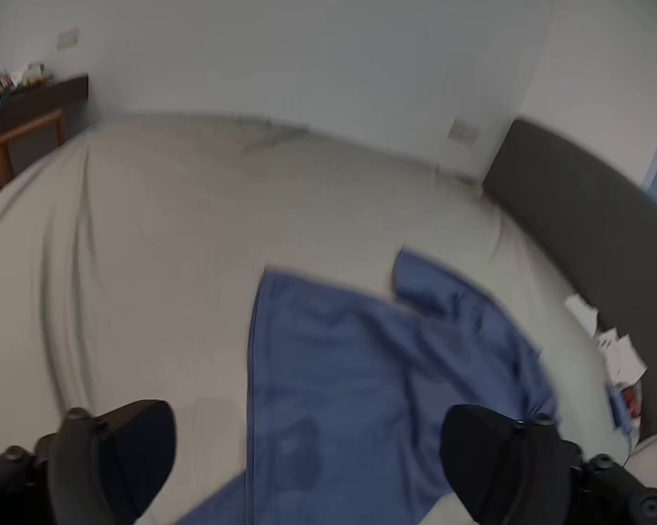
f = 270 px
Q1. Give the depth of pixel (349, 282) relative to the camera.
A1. 43.3 cm

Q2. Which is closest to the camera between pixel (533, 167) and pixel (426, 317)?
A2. pixel (426, 317)

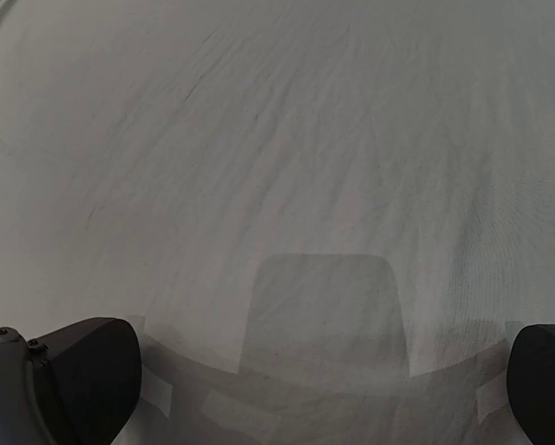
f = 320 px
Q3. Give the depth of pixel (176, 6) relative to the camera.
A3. 22.4 cm

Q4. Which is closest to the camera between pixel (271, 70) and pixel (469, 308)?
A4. pixel (469, 308)

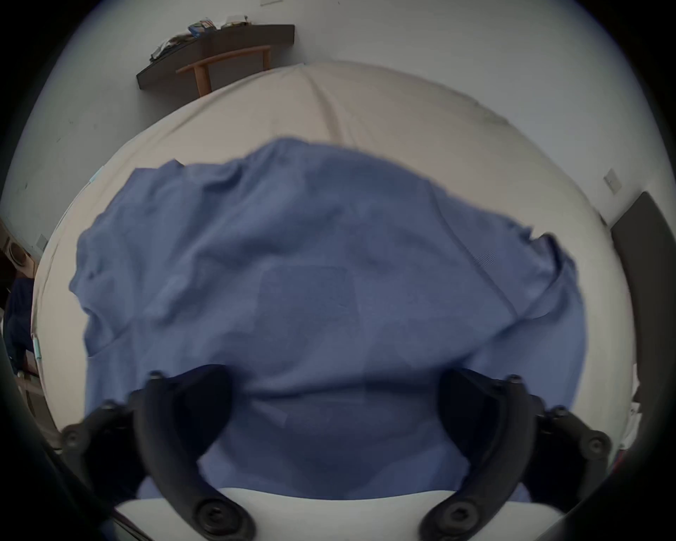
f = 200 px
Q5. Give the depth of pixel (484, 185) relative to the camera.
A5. 18.9 cm

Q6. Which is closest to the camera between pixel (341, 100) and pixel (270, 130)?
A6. pixel (270, 130)

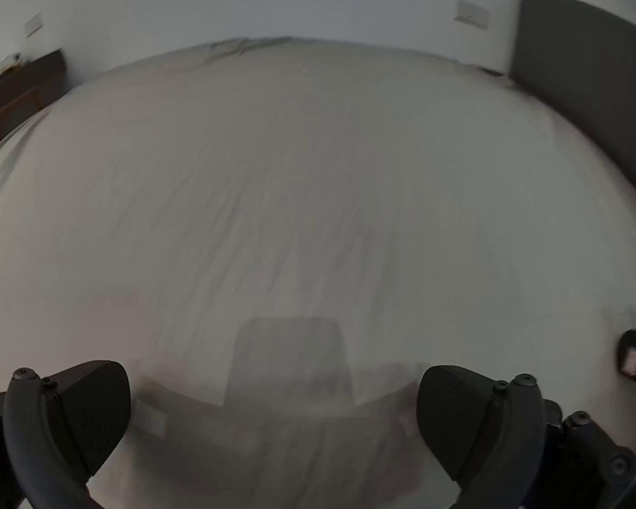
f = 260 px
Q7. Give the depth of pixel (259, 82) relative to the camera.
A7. 32.7 cm

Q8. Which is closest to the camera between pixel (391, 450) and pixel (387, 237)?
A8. pixel (391, 450)

